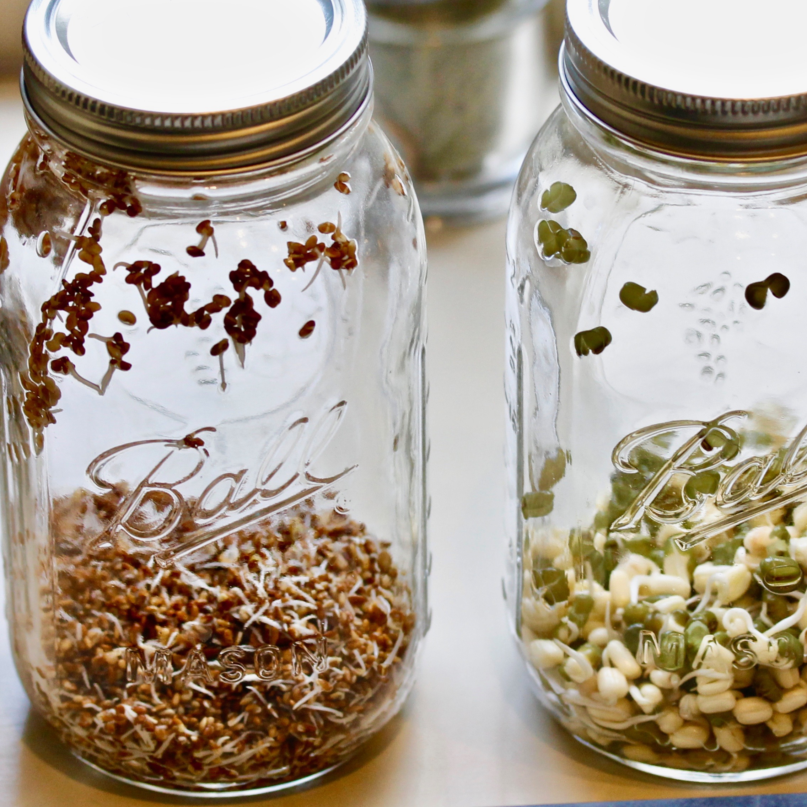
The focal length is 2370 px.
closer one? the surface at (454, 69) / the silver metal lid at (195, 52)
The silver metal lid at (195, 52).
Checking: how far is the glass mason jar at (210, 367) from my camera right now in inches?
21.4in.
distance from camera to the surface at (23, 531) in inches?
21.2in.
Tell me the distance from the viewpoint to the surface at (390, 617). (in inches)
21.4in.
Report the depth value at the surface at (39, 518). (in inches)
21.0in.
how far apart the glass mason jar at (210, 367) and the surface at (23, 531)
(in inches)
2.2in.
